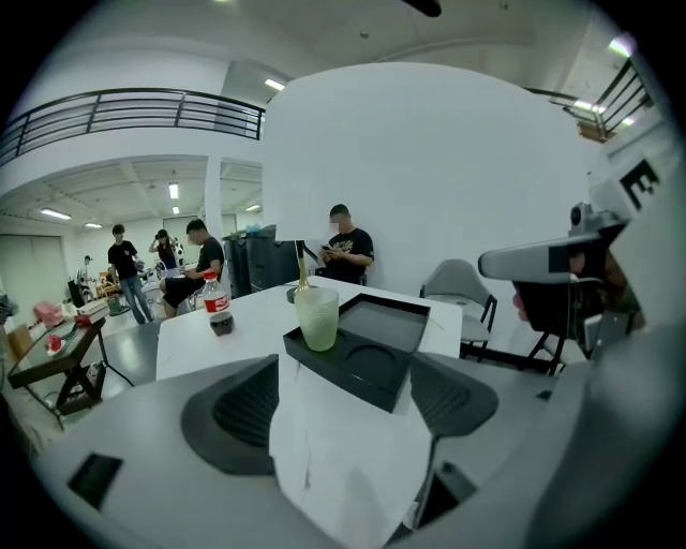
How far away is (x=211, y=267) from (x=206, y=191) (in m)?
1.530

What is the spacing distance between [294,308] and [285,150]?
8.401ft

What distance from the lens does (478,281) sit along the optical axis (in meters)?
0.976

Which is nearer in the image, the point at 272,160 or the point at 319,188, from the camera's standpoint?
the point at 319,188

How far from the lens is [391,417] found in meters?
0.174

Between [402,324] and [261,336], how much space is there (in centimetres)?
35.2

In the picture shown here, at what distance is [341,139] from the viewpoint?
143.9 centimetres

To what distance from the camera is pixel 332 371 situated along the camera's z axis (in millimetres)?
225

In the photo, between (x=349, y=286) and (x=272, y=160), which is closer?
(x=349, y=286)

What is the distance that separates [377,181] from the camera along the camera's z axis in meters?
1.339

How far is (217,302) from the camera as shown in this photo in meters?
0.311

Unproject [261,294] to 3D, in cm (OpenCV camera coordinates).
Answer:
(-34.5, 7.8, 62.6)

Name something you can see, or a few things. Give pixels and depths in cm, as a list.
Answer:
- cup [317, 317]: 25.8 cm
- tray [376, 358]: 26.8 cm

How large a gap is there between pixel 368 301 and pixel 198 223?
6.073 ft

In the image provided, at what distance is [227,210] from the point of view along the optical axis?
18.180 ft

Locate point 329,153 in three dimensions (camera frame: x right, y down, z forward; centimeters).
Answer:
(-16.4, -137.0, 156.3)

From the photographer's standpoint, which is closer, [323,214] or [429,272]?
[429,272]

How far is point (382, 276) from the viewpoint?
5.018 feet
